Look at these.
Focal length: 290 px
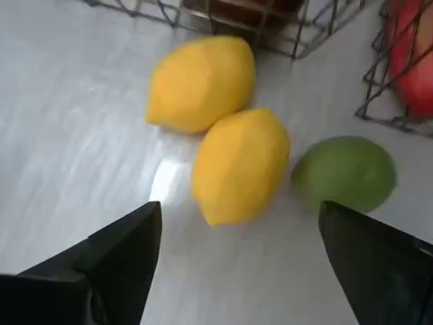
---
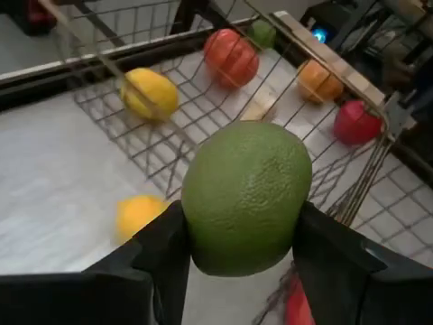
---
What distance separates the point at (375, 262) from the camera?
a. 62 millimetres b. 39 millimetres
a.
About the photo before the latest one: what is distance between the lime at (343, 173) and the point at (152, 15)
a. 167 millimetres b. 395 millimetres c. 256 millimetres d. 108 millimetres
a.
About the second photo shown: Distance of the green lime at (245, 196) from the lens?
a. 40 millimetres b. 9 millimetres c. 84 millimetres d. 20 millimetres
c.
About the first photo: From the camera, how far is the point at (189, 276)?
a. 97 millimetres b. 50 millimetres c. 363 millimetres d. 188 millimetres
d.
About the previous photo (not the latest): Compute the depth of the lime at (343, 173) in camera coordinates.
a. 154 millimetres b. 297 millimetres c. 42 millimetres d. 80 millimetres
a.
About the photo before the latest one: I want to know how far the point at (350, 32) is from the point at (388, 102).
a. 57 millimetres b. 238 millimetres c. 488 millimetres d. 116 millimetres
a.
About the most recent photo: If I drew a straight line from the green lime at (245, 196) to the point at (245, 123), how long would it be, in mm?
28 millimetres.
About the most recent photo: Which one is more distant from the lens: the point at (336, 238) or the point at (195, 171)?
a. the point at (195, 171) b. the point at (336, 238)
a.
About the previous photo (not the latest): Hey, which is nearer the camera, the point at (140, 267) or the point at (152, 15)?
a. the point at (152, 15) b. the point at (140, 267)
b.
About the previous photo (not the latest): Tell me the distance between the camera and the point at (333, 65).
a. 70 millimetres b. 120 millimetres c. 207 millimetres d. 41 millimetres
c.
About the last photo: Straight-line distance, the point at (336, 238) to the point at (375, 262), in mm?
13 millimetres.
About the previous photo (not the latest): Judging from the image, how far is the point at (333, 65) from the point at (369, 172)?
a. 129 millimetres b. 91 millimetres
b.
